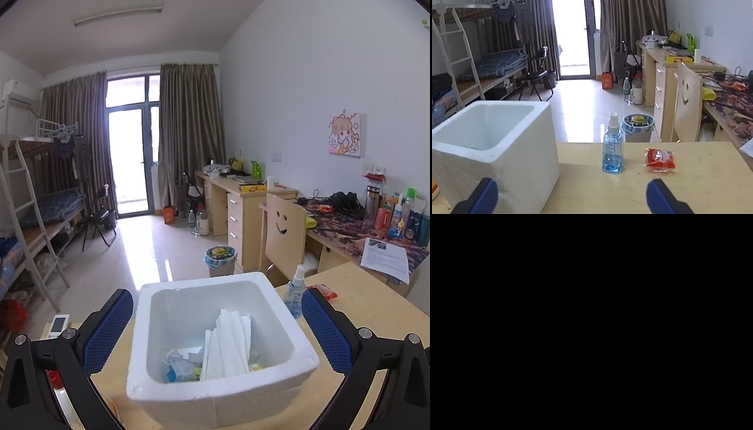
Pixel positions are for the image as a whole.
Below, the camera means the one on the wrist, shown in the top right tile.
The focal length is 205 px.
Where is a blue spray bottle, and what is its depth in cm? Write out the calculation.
Location: (613, 147)
Endpoints: (603, 143), (623, 144)
Span in pixels = sqrt((623 - 603)**2 + (144 - 143)**2) = 20 px
True span ~ 3.9 cm
Distance from the camera = focal length * true span / span in pixels = 205 * 3.9 / 20 = 40.0 cm
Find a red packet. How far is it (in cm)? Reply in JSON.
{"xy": [660, 160], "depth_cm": 38.2}
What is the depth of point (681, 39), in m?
2.27
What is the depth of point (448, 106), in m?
1.68
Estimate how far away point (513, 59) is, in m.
3.17
